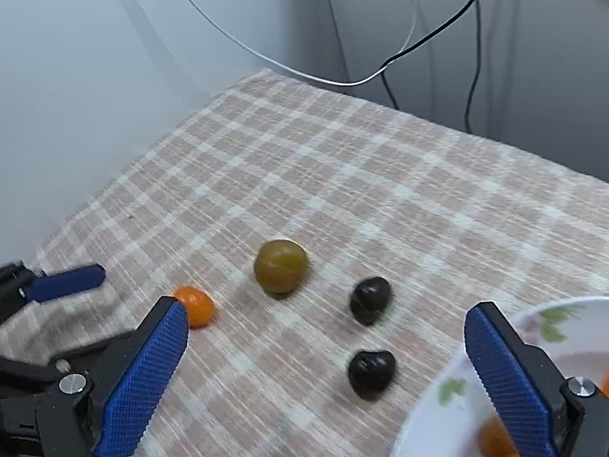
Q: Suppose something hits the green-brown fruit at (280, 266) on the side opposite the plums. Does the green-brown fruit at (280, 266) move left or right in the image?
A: right
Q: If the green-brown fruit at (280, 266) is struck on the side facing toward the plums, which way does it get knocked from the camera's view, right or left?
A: left
